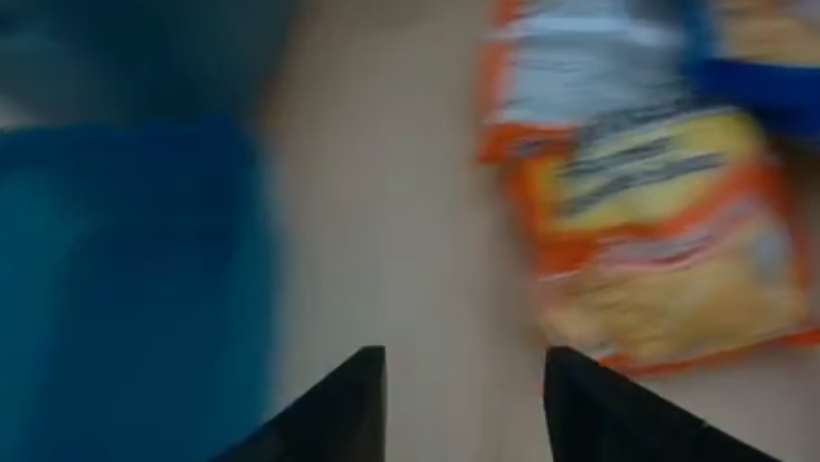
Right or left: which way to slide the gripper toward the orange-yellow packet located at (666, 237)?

right

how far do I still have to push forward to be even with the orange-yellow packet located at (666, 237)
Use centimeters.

11.4

